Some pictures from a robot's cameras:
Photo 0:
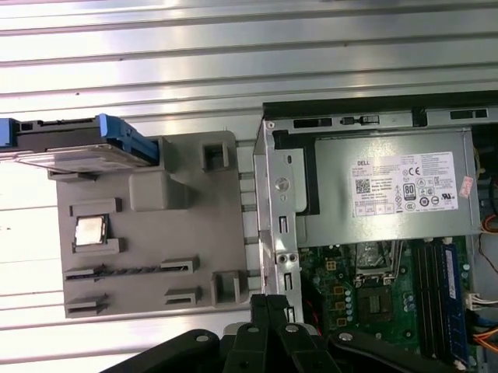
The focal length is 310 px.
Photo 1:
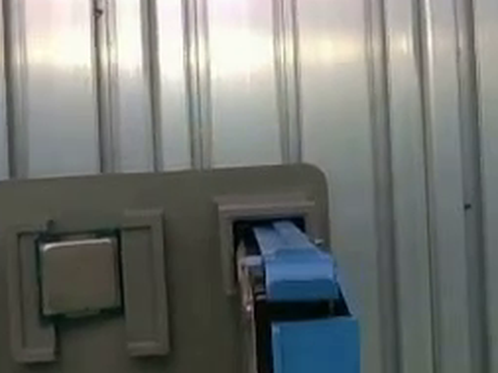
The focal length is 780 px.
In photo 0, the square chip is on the right.
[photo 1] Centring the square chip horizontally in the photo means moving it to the right.
